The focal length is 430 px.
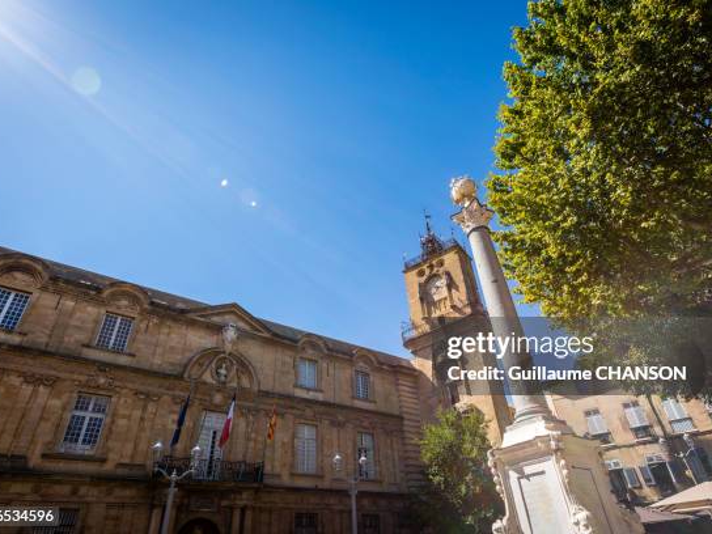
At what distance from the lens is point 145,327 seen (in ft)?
60.6

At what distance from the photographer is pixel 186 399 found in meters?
17.0

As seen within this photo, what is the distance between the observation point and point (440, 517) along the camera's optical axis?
19.0 metres

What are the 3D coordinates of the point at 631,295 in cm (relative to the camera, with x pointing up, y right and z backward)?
(-73, 707, -1099)

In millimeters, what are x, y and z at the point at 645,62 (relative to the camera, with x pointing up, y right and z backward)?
(3809, 5397, -7966)

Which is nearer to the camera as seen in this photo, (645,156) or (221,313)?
(645,156)

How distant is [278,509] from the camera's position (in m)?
17.6

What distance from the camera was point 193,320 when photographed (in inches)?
780

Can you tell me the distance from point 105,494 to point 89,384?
12.8ft

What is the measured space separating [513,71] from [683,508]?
15607 millimetres

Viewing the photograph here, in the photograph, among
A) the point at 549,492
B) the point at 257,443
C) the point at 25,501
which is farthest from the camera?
the point at 257,443

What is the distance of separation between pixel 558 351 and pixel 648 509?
10747mm

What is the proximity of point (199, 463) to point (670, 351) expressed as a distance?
16913 millimetres

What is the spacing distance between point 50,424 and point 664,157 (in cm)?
1924

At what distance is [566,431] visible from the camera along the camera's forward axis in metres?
7.81

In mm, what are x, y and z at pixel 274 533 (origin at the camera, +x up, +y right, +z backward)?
(-10488, -3212, -16981)

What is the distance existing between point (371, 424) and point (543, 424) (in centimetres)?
1631

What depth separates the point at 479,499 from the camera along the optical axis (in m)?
18.5

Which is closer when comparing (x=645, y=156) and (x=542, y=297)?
(x=645, y=156)

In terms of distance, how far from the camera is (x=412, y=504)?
20.5 meters

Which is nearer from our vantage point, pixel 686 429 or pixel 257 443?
pixel 257 443

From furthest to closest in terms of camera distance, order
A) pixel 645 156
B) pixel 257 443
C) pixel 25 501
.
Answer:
pixel 257 443, pixel 25 501, pixel 645 156

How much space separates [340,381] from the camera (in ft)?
76.6
